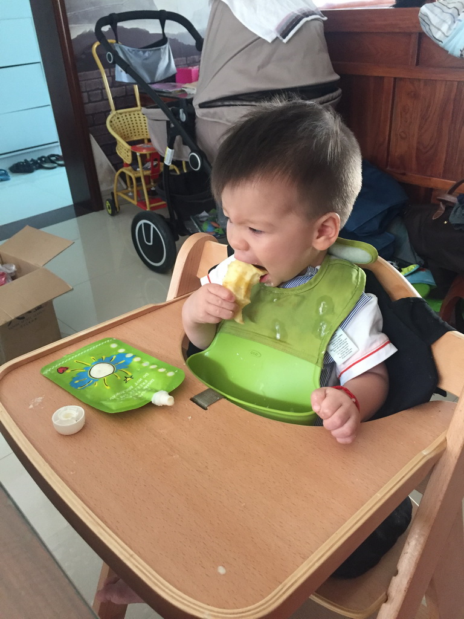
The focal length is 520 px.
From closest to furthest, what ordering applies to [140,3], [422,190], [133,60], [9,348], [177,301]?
[177,301] < [9,348] < [422,190] < [133,60] < [140,3]

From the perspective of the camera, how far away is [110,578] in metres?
1.00

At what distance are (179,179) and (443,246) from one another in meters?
1.44

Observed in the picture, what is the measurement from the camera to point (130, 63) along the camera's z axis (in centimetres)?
278

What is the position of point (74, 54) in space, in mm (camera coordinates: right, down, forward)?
(-983, -1591, 3256)

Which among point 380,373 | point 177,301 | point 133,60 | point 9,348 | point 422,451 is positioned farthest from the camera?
point 133,60

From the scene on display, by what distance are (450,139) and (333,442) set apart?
1.92 metres

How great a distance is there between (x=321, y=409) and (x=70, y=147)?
10.9 feet

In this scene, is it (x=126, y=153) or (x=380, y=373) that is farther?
(x=126, y=153)

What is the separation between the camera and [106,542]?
1.83 feet

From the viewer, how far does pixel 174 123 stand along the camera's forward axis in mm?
2451

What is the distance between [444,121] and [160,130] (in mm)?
1334

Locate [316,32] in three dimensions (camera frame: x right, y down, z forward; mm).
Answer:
(356, -1160, 2188)

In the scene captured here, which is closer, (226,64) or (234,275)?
(234,275)

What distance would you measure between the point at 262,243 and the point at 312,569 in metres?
0.49

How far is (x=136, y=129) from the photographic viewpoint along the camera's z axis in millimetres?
3621

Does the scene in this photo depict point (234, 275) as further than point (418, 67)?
No

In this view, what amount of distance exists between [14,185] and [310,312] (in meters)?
4.01

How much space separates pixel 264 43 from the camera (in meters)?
2.14

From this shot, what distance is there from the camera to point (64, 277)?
2803 mm

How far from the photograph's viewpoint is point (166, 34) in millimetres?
3592

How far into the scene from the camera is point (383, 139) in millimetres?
2441

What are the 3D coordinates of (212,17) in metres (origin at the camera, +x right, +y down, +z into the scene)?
(-0.08, -1.26, 2.25)
